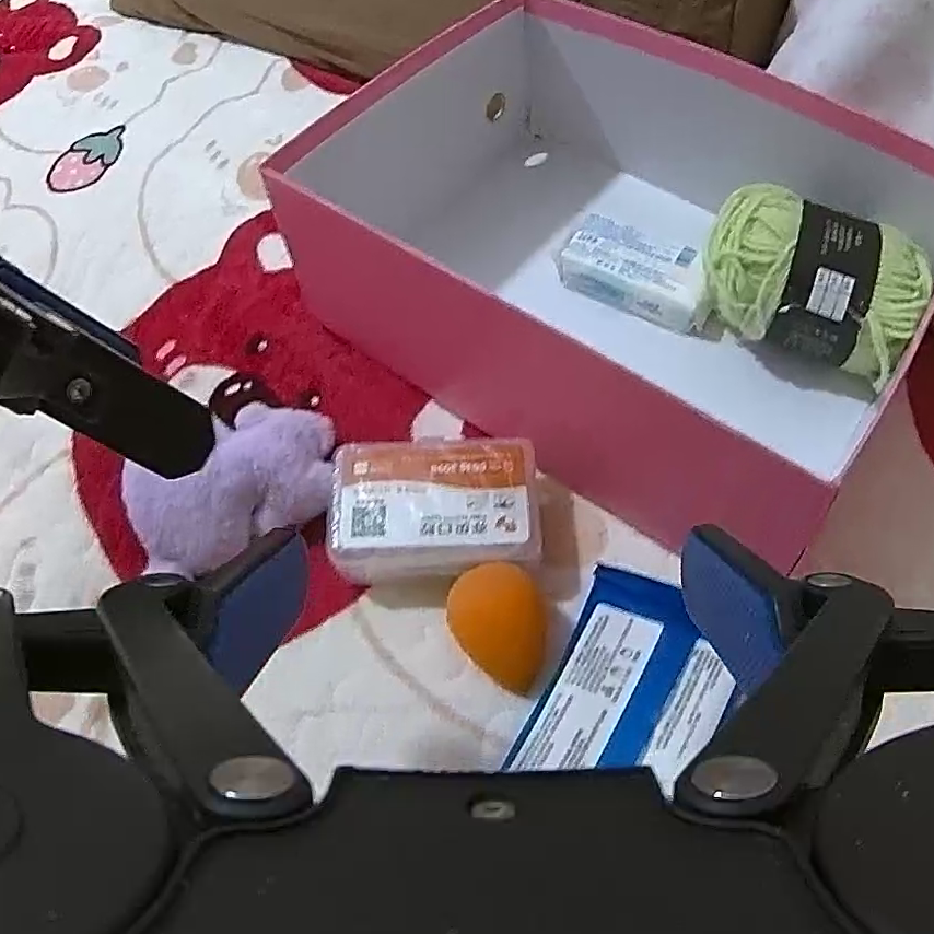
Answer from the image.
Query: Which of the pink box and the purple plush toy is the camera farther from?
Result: That would be the pink box.
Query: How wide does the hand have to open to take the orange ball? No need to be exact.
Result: Looks like 39 mm.
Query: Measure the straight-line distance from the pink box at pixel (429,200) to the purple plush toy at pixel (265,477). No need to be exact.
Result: About 200 mm apart.
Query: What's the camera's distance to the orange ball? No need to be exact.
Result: Roughly 308 mm from the viewpoint.
